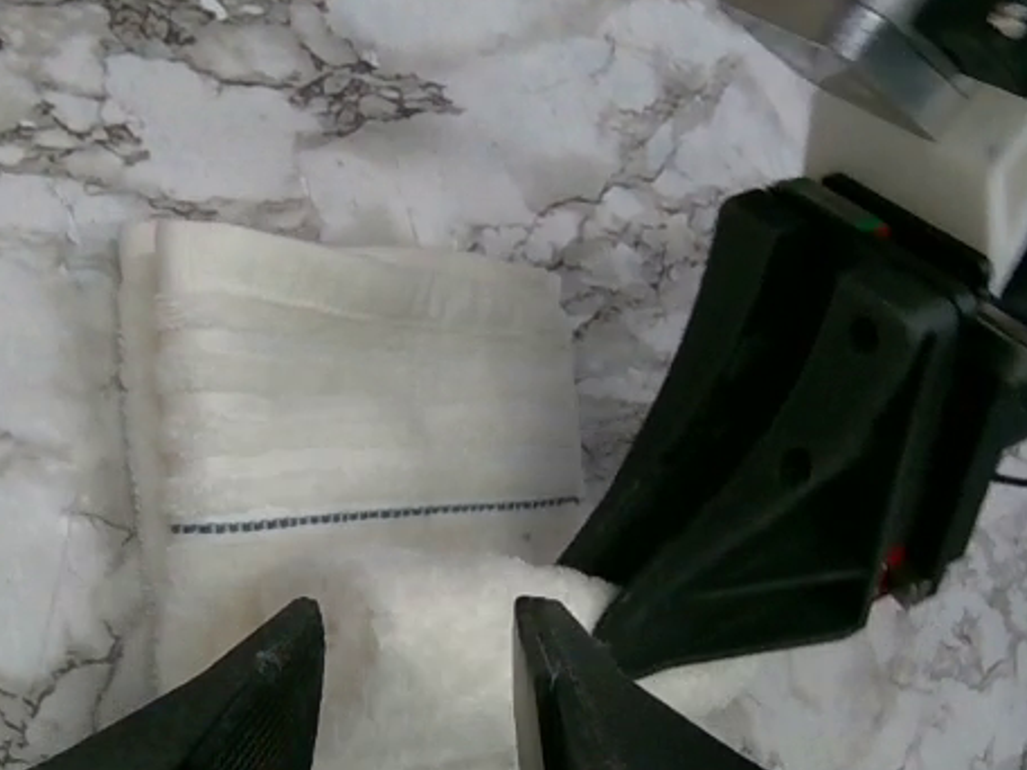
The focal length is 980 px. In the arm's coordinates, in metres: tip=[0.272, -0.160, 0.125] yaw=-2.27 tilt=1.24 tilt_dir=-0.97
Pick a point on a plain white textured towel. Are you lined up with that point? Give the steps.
Plain white textured towel: pixel (352, 426)
Going straight down, the gripper lands at: (136, 671)
Offset right in the image ≈ 0.046 m
Offset up in the image ≈ 0.066 m
Image right, in the arm's axes = (cos(yaw), sin(yaw)) = (cos(-2.27), sin(-2.27)) = (-0.644, -0.765)
Image up, in the arm's axes = (-sin(yaw), cos(yaw)) = (0.765, -0.644)
Move = offset right × image right + offset up × image up = 0.046 × (-0.644, -0.765) + 0.066 × (0.765, -0.644) = (0.021, -0.078) m
New position = tip + move = (0.272, -0.160) + (0.021, -0.078) = (0.293, -0.238) m
Distance to move = √(0.021² + (-0.078)²) = 0.081 m
Lined up (within 0.02 m)? 0.081 ≥ 0.02, so no
